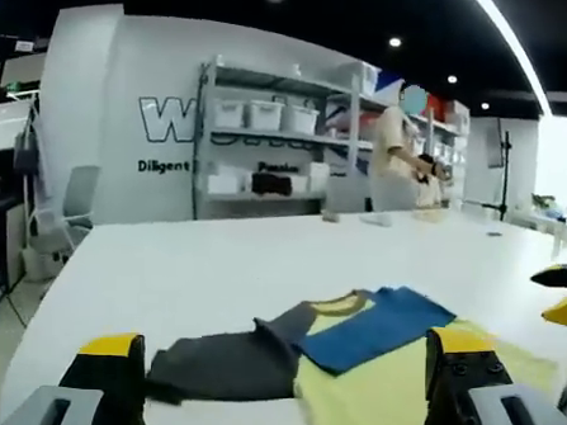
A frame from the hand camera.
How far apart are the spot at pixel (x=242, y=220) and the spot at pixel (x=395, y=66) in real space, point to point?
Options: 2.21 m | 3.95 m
3.95 m

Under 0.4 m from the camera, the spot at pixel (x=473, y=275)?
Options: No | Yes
No

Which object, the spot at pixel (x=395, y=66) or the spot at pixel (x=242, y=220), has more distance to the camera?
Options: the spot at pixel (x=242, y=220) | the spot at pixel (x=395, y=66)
the spot at pixel (x=395, y=66)

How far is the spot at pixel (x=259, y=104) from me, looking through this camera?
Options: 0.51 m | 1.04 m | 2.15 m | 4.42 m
2.15 m

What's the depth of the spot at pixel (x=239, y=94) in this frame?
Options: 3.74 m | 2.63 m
2.63 m

